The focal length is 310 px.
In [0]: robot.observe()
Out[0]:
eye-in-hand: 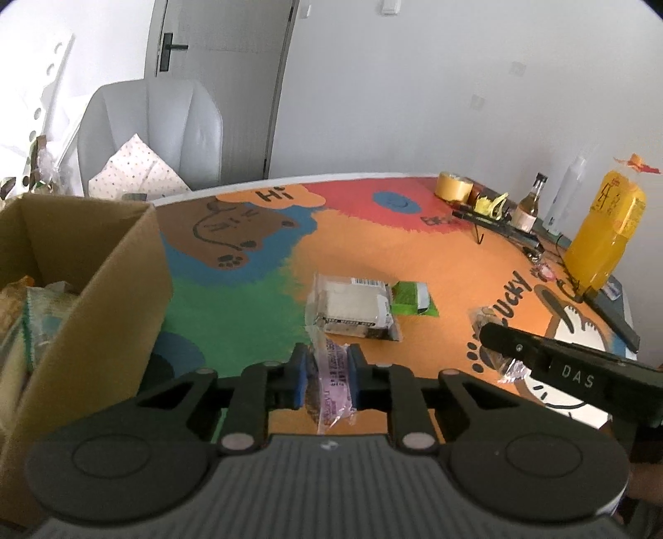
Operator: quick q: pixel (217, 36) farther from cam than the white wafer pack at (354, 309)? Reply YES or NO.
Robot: YES
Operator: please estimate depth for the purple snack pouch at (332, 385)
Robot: about 132 millimetres
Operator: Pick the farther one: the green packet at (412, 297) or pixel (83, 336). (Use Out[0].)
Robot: the green packet at (412, 297)
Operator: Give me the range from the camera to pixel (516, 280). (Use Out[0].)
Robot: about 417 millimetres
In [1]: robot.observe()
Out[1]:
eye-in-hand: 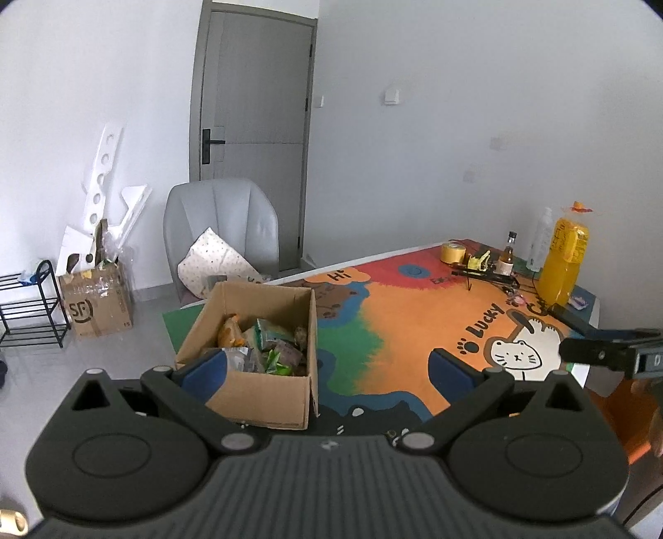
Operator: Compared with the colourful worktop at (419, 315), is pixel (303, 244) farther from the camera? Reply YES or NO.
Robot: YES
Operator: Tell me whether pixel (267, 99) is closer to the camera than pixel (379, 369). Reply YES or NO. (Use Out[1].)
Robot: NO
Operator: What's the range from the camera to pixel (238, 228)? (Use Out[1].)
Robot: about 1245 millimetres
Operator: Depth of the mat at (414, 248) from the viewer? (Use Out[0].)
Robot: about 419 millimetres
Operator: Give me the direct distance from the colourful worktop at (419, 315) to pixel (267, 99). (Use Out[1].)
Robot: about 1921 millimetres
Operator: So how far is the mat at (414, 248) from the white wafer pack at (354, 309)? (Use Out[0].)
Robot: about 199 millimetres
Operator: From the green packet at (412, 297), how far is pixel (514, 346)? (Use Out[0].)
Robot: about 126 millimetres
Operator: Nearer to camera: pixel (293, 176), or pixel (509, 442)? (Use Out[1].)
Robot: pixel (509, 442)
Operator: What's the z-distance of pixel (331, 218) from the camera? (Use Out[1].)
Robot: about 2137 millimetres
